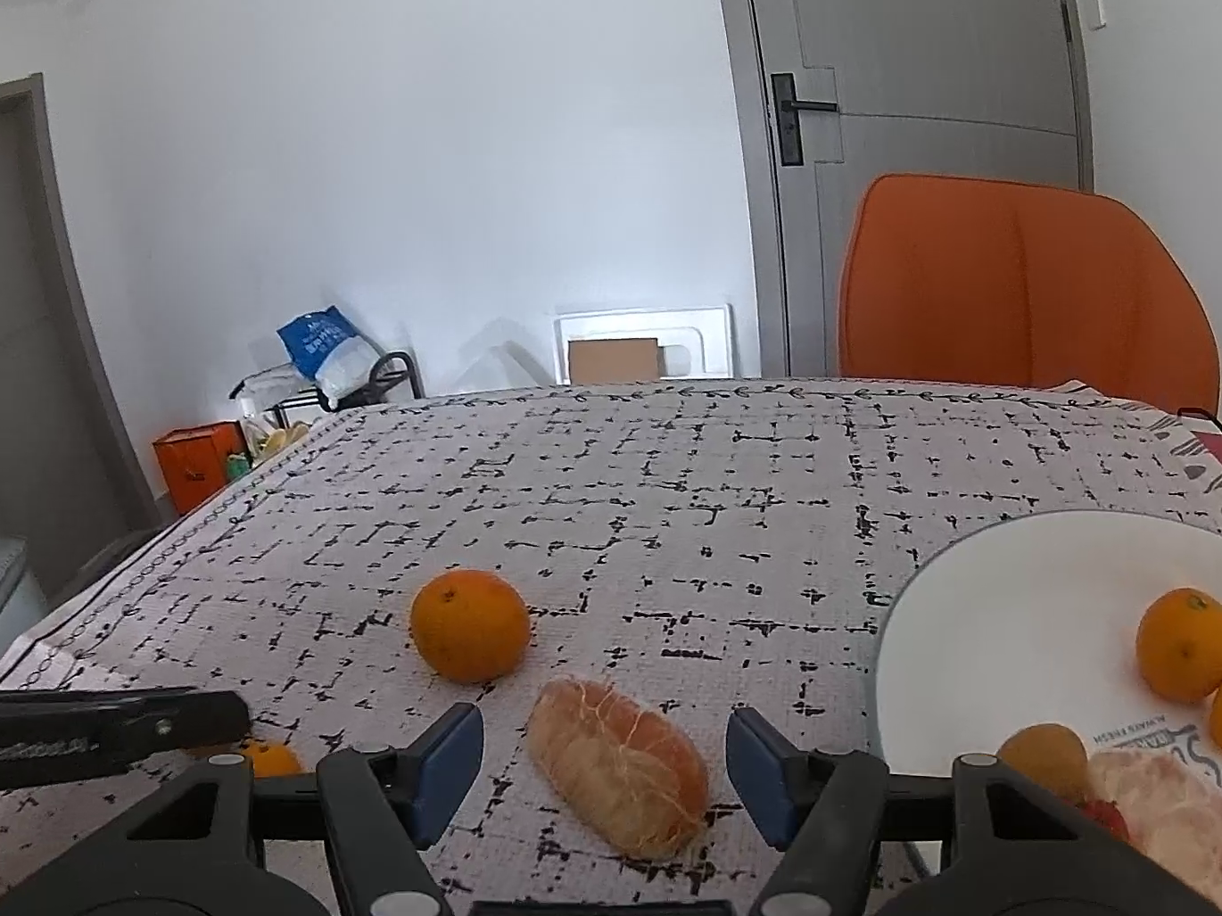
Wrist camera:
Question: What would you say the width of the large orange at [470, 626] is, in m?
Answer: It measures about 0.043 metres.

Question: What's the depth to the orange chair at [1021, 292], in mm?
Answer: About 583 millimetres.

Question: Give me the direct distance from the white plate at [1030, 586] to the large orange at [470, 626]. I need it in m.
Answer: approx 0.190 metres

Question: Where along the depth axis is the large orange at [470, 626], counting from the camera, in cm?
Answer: 22.0 centimetres or so.

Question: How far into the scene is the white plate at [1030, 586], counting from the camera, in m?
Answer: Depth: 0.190 metres.

